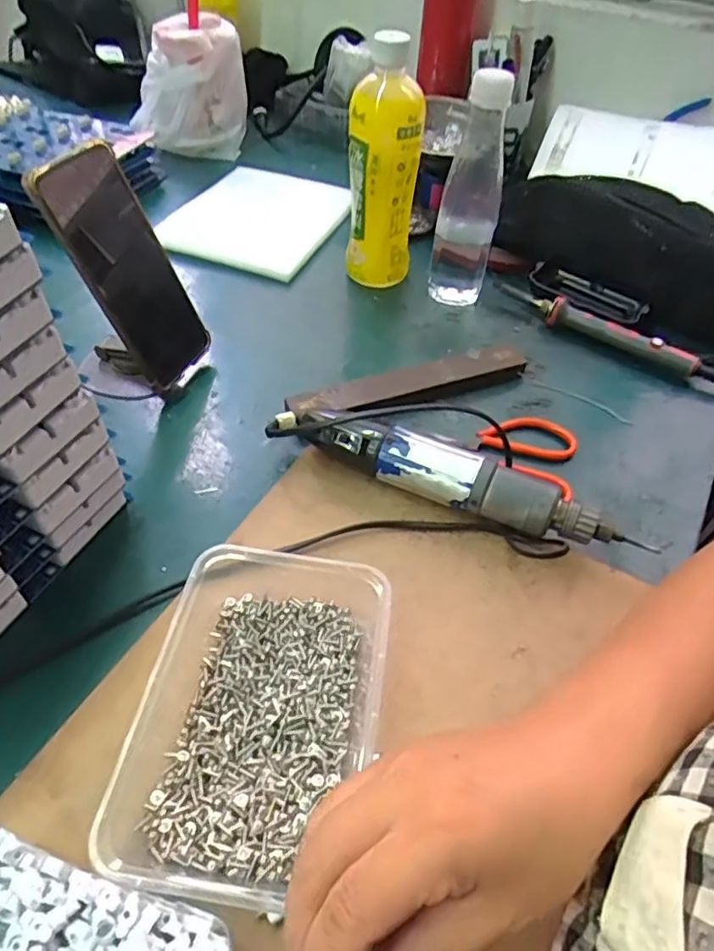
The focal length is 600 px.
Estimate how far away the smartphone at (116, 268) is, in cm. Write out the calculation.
Edge pixels: (59, 157), (177, 383)
True span across the view ≈ 18.9 cm
Apparent span = √((177 − 59)² + (383 − 157)²) = 255 px
Distance = focal length × true span / apparent span = 600 × 18.9 / 255 = 44.5 cm
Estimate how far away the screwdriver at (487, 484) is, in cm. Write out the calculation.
Edge pixels: (275, 419), (661, 549)
True span across the view ≈ 28.3 cm
Apparent span = √((661 − 275)² + (549 − 419)²) = 407 px
Distance = focal length × true span / apparent span = 600 × 28.3 / 407 = 41.7 cm
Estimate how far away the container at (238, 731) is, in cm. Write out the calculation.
Edge pixels: (323, 558), (194, 900)
True span across the view ≈ 18.8 cm
Apparent span = √((323 − 194)² + (900 − 558)²) = 366 px
Distance = focal length × true span / apparent span = 600 × 18.8 / 366 = 30.8 cm
